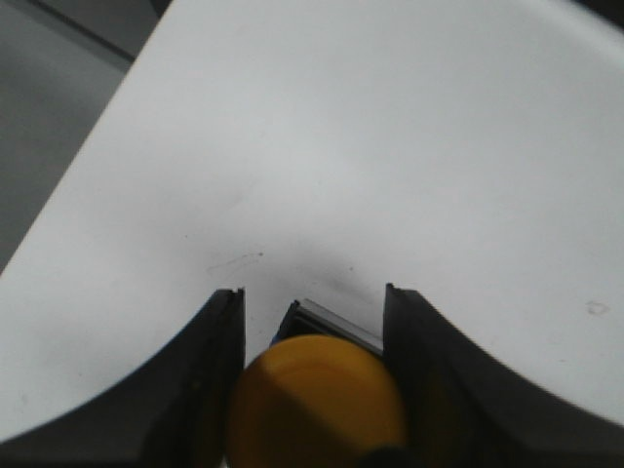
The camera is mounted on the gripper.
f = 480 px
camera-nearest of the yellow button located at column 318, row 400 and the spot at column 193, row 35 = the yellow button located at column 318, row 400
measured distance the plain white tabletop located at column 391, row 147 to the yellow button located at column 318, row 400 = 13.8 cm
the plain white tabletop located at column 391, row 147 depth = 21.6 cm
nearest to cam (the spot at column 43, row 92|the spot at column 196, row 209) = the spot at column 196, row 209
the spot at column 566, row 96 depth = 22.3 cm
sensor-to-spot at column 465, row 328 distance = 21.0 cm
